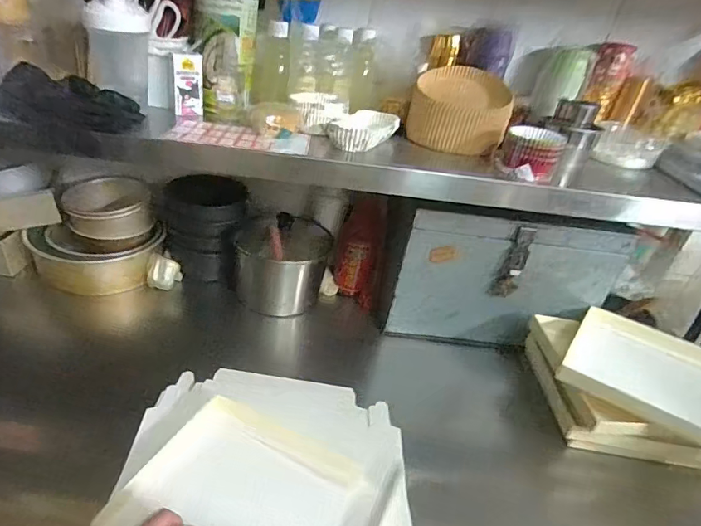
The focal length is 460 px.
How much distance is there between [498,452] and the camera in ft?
3.03

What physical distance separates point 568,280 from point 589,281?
0.107 ft

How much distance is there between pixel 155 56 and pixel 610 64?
28.42 inches

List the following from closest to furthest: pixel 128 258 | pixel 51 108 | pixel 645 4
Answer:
pixel 51 108, pixel 128 258, pixel 645 4

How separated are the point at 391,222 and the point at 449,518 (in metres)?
0.62

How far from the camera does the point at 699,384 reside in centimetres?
73.4

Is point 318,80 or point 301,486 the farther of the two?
point 318,80

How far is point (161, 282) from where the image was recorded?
82.7 cm

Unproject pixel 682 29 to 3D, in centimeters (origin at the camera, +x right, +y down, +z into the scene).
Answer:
(53.1, -37.3, 89.1)

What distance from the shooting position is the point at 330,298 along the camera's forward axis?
0.95 metres

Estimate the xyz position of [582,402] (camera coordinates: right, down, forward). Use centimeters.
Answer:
(31.1, 19.4, 66.4)

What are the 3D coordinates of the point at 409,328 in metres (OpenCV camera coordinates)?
(0.099, 0.119, 0.828)

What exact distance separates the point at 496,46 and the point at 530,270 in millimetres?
362

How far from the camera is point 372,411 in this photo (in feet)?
2.16

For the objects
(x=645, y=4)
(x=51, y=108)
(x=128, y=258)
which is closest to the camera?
(x=51, y=108)

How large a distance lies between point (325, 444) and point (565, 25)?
79.4 cm

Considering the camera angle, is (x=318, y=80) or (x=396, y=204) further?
(x=396, y=204)

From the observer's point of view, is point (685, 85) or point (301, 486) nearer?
point (301, 486)

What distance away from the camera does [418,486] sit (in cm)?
99.6

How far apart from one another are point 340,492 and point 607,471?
42.2 cm

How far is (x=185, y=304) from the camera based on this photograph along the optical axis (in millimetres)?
911

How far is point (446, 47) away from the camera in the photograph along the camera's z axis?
0.83 metres

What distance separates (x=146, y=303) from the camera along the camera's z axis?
86.6 cm
